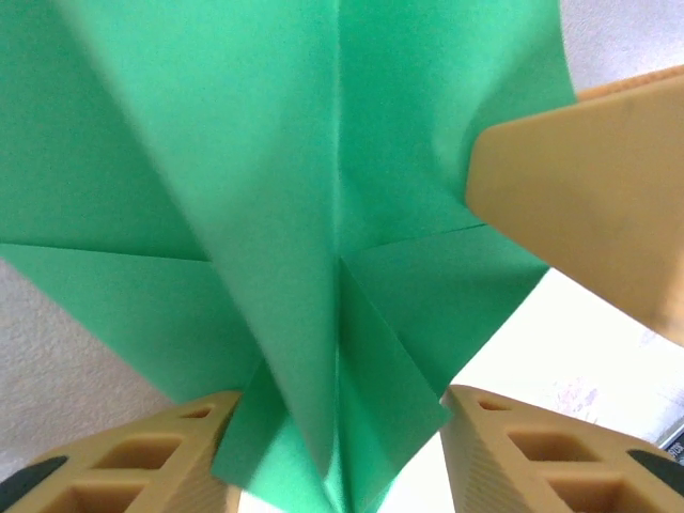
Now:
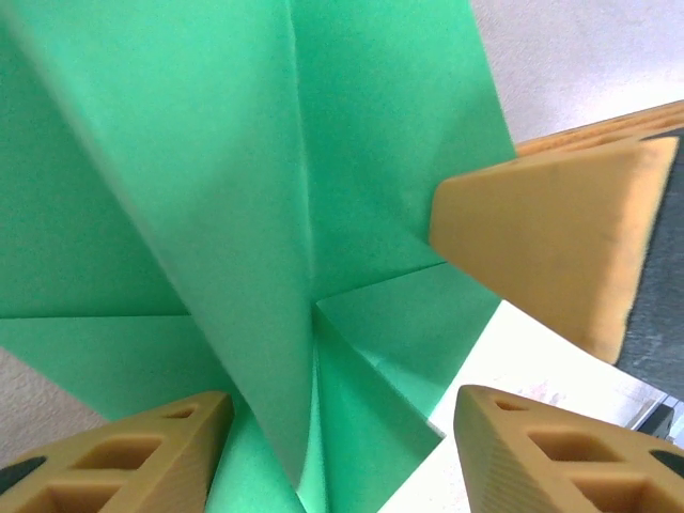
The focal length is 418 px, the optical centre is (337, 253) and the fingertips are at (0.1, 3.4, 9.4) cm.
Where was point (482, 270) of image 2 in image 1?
[528, 235]
